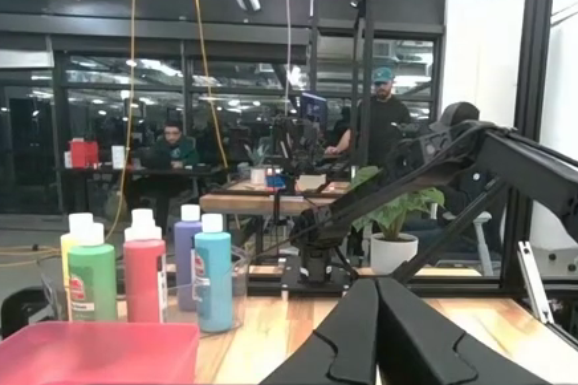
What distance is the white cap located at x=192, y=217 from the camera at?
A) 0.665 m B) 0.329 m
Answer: A)
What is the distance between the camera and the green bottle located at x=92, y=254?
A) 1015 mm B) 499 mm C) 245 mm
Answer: B)
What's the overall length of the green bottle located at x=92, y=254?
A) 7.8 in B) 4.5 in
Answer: B)
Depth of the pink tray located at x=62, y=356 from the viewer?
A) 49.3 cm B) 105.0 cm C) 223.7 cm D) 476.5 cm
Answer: A)
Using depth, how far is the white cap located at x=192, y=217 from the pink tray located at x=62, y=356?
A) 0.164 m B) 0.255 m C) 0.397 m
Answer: B)
